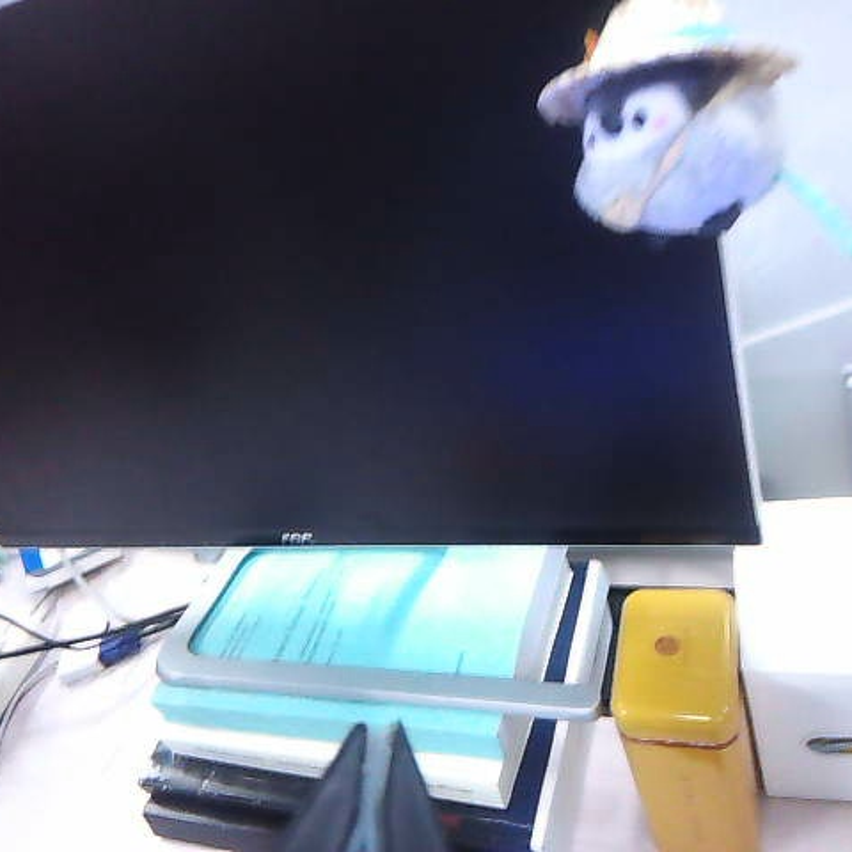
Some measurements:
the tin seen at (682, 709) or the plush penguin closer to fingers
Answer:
Pretty sure it's the plush penguin.
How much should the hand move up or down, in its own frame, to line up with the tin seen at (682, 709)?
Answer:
It's 23.9 cm down.
